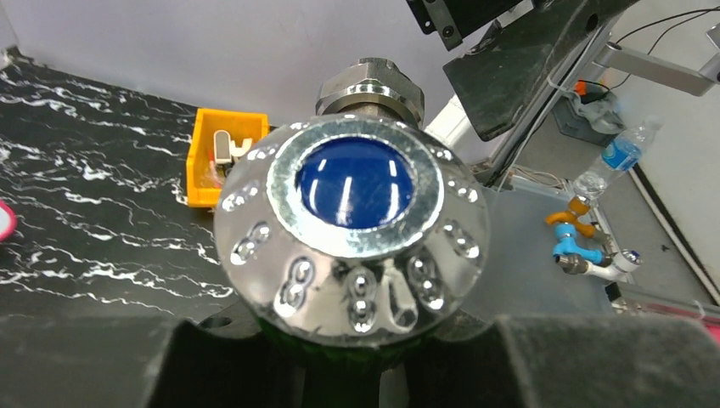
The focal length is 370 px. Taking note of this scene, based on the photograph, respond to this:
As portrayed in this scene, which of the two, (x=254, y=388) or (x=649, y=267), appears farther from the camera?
(x=649, y=267)

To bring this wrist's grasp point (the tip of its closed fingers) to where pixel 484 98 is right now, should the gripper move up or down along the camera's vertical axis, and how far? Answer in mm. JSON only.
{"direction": "up", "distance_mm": 61}

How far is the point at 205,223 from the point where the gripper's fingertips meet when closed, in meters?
0.489

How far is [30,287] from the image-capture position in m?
0.458

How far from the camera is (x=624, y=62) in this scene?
610mm

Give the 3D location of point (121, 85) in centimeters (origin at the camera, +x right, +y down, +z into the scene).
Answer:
(-48.4, -25.5, 75.8)

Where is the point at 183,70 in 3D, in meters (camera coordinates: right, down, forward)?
(-0.347, -0.279, 0.745)

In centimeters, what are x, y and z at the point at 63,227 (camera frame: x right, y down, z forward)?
(-41.6, 2.8, 51.9)

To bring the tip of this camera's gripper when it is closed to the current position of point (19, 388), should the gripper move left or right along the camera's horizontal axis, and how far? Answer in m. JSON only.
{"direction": "left", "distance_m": 0.025}

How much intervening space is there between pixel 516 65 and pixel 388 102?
63mm

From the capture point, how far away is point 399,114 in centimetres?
12.6

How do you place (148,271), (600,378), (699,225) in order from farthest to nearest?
(699,225) > (148,271) > (600,378)

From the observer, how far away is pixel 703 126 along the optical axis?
2.191m

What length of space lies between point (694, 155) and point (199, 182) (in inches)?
112.53

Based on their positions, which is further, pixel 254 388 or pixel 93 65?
pixel 93 65

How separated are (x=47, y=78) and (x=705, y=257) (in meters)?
2.940

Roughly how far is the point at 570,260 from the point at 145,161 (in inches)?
30.94

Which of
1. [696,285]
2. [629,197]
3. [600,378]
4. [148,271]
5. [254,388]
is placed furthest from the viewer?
[629,197]

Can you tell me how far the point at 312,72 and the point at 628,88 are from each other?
10.245ft

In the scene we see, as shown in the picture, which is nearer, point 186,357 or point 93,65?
point 186,357

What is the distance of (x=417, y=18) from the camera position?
0.194m

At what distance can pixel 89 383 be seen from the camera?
30 mm

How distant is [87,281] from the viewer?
47.9 centimetres

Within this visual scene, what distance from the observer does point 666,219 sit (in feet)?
7.434

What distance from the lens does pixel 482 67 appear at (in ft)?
0.525

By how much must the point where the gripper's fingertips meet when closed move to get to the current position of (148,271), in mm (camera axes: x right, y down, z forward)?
(-283, 71, 358)

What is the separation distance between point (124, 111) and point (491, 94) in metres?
0.753
